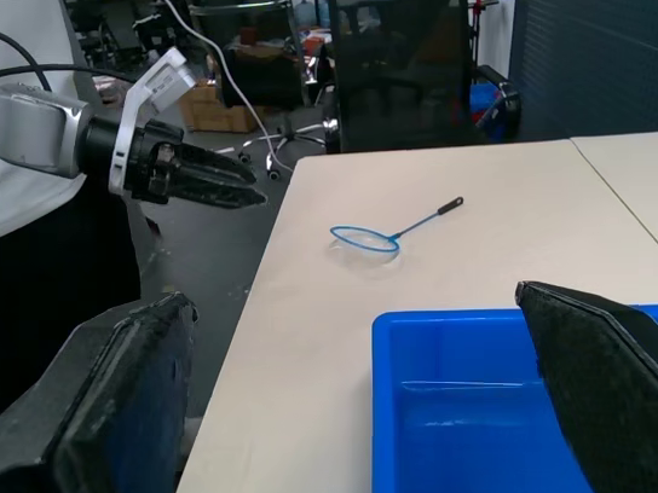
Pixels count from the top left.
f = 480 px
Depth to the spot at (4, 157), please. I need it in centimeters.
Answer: 33.8cm or so.
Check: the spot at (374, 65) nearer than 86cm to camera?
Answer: No.
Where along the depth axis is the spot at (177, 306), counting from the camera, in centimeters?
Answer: Its depth is about 8.6cm.
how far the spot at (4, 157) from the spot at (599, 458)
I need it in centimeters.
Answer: Close to 39.4cm.
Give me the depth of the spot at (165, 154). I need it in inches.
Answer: 14.0in.
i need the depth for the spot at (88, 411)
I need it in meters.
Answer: The spot at (88, 411) sits about 0.057m away.
